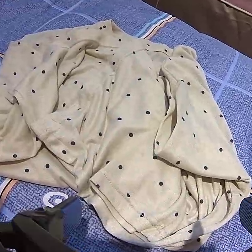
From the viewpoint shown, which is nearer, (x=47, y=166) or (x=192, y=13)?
(x=47, y=166)

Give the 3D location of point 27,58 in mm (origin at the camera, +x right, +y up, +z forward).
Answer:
(-142, 95, 328)

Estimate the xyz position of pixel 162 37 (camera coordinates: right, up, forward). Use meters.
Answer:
(0.058, 0.150, 0.401)

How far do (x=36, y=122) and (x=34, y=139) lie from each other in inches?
0.74

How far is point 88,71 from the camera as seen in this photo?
0.33 meters

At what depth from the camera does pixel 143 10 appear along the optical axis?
0.44m

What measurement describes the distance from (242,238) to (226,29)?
70.7 centimetres

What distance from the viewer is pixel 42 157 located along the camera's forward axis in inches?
9.53

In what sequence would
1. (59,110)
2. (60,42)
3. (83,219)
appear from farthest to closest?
(60,42) > (59,110) > (83,219)

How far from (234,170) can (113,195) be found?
0.13 meters

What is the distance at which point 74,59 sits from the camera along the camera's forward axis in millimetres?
334

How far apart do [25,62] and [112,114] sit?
0.15 meters

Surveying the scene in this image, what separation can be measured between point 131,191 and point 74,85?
152 mm

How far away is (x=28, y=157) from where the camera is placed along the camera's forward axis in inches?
9.41

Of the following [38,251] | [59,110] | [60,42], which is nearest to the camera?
[38,251]

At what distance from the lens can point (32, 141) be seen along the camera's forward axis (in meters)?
0.25

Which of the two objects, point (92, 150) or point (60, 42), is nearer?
point (92, 150)

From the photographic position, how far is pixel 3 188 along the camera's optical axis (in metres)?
0.23

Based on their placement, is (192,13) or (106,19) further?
(192,13)

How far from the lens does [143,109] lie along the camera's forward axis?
286mm

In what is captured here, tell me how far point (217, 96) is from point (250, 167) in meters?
0.11

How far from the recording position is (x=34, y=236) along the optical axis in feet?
0.24

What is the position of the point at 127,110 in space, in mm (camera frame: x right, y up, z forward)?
(2, 17, 284)
